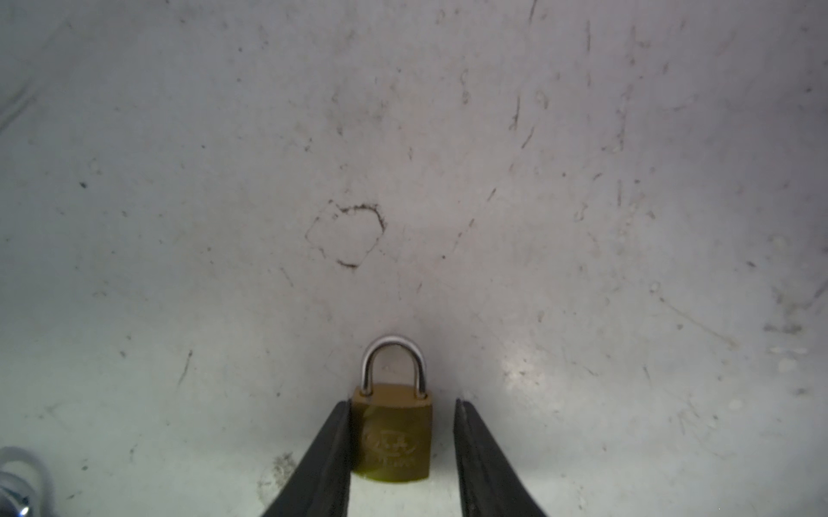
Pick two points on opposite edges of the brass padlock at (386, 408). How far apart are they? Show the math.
Actual size ≈ 2.5 cm
Opposite edges: (351, 408), (431, 408)
Size in the image = 431 − 351 = 80 px
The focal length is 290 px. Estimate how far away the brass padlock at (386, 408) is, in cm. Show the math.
Distance = focal length × actual size ÷ size in the image = 290 × 2.5 ÷ 80 = 9.1 cm
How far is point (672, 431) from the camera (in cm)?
9.3
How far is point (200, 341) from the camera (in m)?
0.098
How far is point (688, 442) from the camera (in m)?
0.094
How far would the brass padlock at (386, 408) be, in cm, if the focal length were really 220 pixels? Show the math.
Distance = focal length × actual size ÷ size in the image = 220 × 2.5 ÷ 80 = 6.9 cm
